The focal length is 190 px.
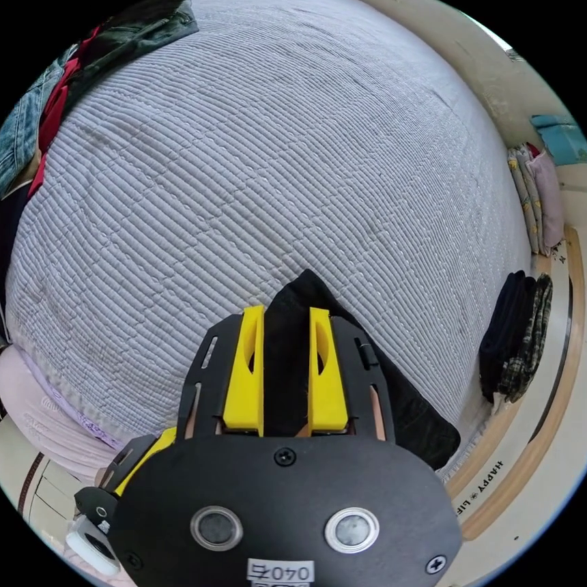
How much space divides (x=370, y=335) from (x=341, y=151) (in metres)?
0.247

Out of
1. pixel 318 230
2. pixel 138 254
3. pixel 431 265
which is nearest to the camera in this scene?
pixel 138 254

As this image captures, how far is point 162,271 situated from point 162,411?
162mm

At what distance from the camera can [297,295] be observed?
19.5 centimetres

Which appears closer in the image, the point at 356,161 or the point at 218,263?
the point at 218,263

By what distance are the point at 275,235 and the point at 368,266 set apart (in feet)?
0.407

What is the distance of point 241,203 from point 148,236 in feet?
0.318

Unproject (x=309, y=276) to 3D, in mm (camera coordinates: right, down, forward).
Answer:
(17, -18, 199)

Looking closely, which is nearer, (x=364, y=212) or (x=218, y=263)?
(x=218, y=263)

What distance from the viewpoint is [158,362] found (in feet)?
0.516

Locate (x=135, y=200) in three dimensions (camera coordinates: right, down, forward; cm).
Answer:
(-15.6, -9.6, 13.8)

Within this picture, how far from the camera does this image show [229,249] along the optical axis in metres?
0.175

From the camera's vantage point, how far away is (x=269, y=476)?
3.6 centimetres

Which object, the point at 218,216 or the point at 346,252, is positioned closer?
the point at 218,216

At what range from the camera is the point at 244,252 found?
181 mm

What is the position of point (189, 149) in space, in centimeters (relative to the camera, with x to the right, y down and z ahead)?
(-10.7, -15.3, 15.0)

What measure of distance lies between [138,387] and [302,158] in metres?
0.320

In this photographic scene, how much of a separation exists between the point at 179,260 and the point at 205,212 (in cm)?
5.2

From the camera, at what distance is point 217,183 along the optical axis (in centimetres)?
16.4

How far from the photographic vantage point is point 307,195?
19.7 centimetres

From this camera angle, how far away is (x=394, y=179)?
0.237 meters

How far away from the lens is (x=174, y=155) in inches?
5.71

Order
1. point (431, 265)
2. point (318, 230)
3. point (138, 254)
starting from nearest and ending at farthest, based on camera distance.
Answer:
1. point (138, 254)
2. point (318, 230)
3. point (431, 265)
